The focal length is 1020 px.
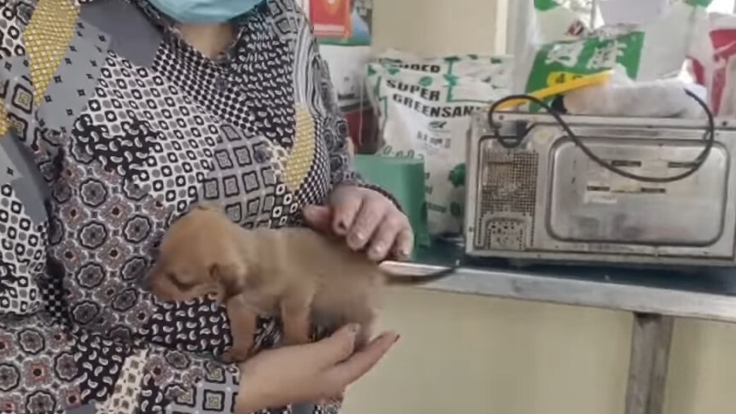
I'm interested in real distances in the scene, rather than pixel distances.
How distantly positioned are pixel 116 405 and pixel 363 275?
20cm

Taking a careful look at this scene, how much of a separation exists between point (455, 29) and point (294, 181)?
98cm

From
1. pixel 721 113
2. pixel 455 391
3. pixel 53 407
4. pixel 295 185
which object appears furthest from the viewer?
pixel 455 391

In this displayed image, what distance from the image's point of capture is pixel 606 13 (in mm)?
1624

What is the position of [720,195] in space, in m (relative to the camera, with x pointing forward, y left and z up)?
(1.10, -0.37, 0.01)

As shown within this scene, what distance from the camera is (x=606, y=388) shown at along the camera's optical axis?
1425mm

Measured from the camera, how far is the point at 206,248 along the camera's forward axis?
0.62 meters

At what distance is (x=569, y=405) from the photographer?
4.75ft

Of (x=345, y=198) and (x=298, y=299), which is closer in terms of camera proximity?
(x=298, y=299)

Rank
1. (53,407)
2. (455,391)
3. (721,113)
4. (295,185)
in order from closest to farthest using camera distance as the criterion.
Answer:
(53,407) < (295,185) < (721,113) < (455,391)

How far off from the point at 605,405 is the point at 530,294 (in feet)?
1.36

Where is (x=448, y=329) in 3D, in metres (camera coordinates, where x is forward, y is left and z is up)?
(1.50, -0.12, -0.18)

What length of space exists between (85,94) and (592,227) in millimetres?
633

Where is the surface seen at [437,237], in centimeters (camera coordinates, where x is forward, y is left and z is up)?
(128, -9, -4)

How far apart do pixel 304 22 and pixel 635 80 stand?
56cm

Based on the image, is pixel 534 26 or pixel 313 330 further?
pixel 534 26

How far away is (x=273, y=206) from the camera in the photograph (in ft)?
2.36

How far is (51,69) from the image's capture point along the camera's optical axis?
0.64 metres

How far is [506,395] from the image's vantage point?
148cm

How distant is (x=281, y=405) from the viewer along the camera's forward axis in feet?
2.28

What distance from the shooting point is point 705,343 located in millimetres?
1381

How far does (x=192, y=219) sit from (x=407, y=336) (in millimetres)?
911

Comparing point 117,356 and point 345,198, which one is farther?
point 345,198
